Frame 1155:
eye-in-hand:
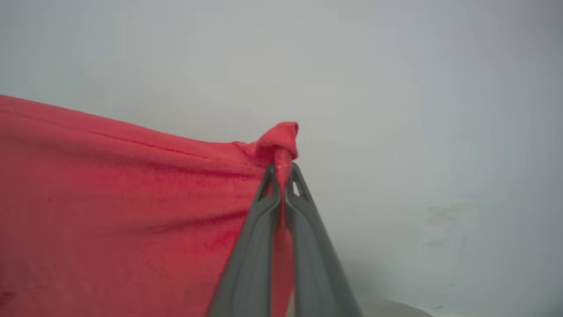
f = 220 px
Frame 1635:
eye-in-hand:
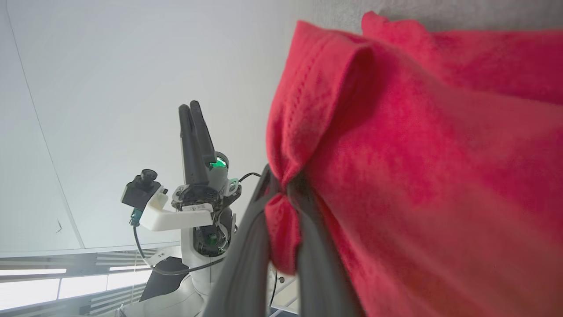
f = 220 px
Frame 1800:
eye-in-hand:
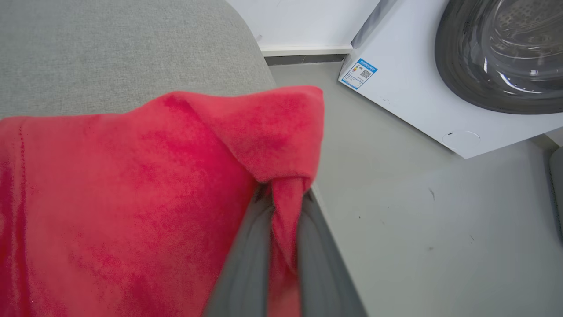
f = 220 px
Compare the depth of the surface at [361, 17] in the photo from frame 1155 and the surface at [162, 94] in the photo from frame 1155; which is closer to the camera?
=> the surface at [361, 17] in the photo from frame 1155
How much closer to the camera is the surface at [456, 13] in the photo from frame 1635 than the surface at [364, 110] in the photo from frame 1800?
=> 68.9 cm
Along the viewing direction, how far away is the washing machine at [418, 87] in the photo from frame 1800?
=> 67.3 cm
